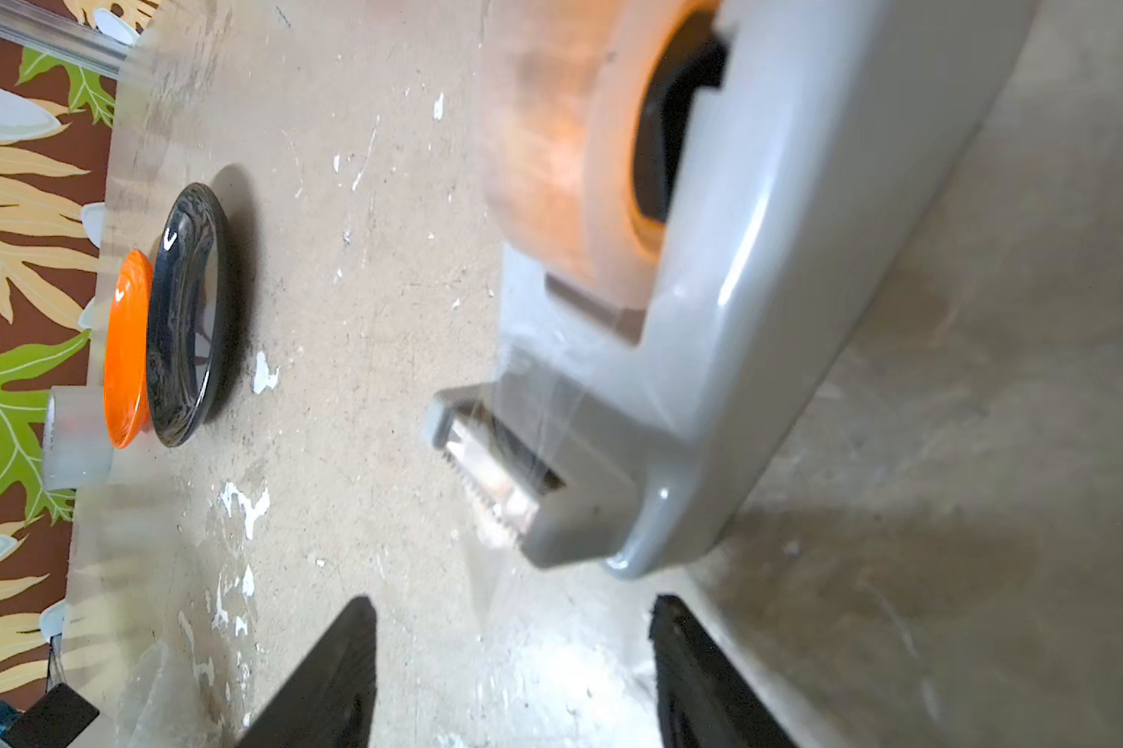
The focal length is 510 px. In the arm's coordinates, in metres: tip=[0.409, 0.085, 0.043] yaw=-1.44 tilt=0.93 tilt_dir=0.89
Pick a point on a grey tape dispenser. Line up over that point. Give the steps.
Grey tape dispenser: at (768, 238)
Going straight down, the gripper lands at: (605, 588)
Gap right in the image ≈ 0.051 m
Gap up in the image ≈ 0.056 m
Image right, in the arm's axes = (cos(yaw), sin(yaw)) = (cos(-1.44), sin(-1.44)) = (0.130, -0.991)
Image up, in the arm's axes = (-sin(yaw), cos(yaw)) = (0.991, 0.130)
Move = gap right * image right + gap up * image up = 0.051 * (0.130, -0.991) + 0.056 * (0.991, 0.130) = (0.062, -0.043) m
New position = tip + move = (0.409, 0.085) + (0.062, -0.043) = (0.471, 0.042) m
Distance to move = sqrt(0.062^2 + (-0.043)^2) = 0.075 m
Lined up before the move (within 0.02 m)? 0.075 >= 0.02, so no
